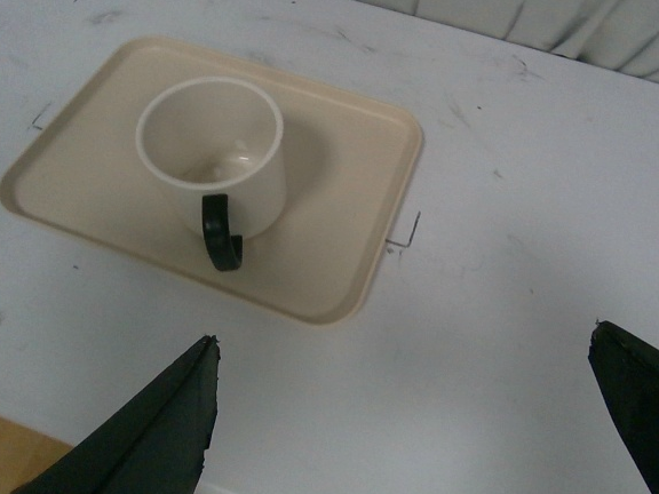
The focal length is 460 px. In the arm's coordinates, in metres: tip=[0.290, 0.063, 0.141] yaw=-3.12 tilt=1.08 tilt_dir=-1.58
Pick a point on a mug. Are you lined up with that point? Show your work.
Mug: pixel (209, 133)
Where the gripper would land, going straight down: (341, 456)
Gap right in the picture ~ -0.110 m
Gap up in the picture ~ 0.226 m
Picture right, in the arm's axes = (cos(yaw), sin(yaw)) = (cos(-3.12), sin(-3.12)) = (-1.000, -0.022)
Picture up, in the arm's axes = (-sin(yaw), cos(yaw)) = (0.022, -1.000)
Move = gap right * picture right + gap up * picture up = -0.110 * (-1.000, -0.022) + 0.226 * (0.022, -1.000) = (0.115, -0.224) m
Target = tip + move = (0.290, 0.063) + (0.115, -0.224) = (0.405, -0.161) m
Distance to move = sqrt(0.115**2 + (-0.224)**2) = 0.252 m
Lined up (within 0.02 m)? 0.252 >= 0.02, so no
